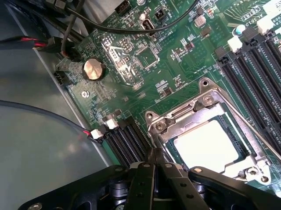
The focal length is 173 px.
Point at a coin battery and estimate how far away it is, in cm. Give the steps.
Position in the image: (92, 68)
Edge pixels: (92, 80), (95, 58)
Apparent size = √((95 − 92)² + (80 − 58)²) = 22 px
Real size ≈ 2.1 cm
Distance from the camera = focal length × real size ÷ apparent size = 173 × 2.1 ÷ 22 = 16.5 cm
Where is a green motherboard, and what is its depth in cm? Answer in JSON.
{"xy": [175, 61], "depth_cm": 14.6}
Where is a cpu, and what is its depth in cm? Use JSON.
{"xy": [205, 147], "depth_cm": 14.5}
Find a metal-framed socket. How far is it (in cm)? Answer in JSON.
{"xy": [184, 114], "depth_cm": 14.7}
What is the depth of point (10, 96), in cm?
12.8
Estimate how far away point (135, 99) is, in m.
0.163
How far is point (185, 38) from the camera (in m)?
0.141
